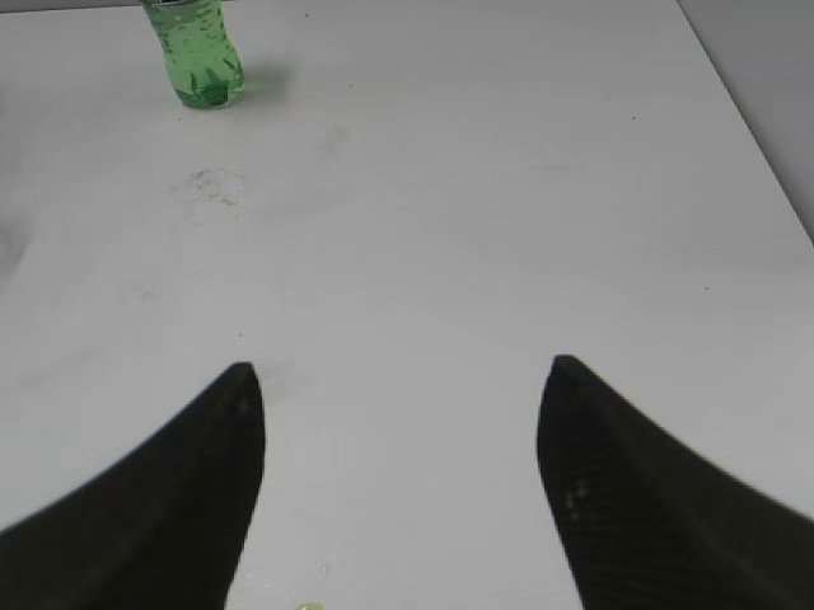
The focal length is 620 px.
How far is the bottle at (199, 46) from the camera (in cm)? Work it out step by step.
Actual size ≈ 5.2 cm
Edge pixels: (165, 58), (228, 38)
Size in pixels = √((228 - 165)² + (58 - 38)²) = 66 px
Depth = focal length · actual size / size in pixels = 620 · 5.2 / 66 = 48.8 cm
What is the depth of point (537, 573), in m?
0.310
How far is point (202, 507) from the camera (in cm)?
8.5
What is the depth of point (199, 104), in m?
0.527
